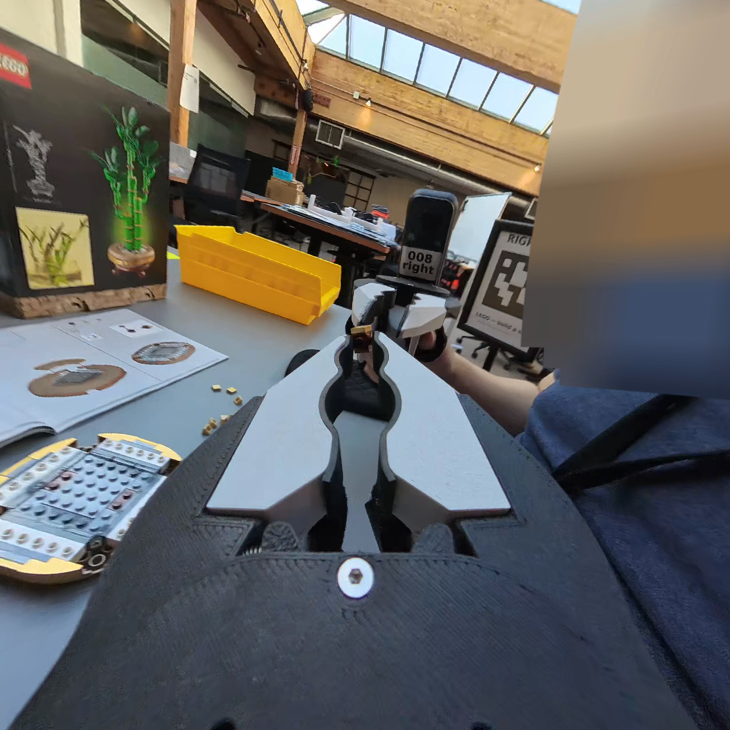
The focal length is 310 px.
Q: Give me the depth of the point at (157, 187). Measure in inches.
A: about 17.1 in
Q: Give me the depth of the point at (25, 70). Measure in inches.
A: about 11.1 in
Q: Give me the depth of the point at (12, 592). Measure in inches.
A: about 6.2 in
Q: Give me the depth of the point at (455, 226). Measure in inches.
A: about 138.3 in
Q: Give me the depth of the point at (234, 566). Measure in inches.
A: about 2.0 in
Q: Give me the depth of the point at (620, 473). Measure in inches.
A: about 6.9 in
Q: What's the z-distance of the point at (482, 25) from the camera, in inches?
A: about 130.4 in
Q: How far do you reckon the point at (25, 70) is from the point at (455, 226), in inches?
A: about 147.4 in
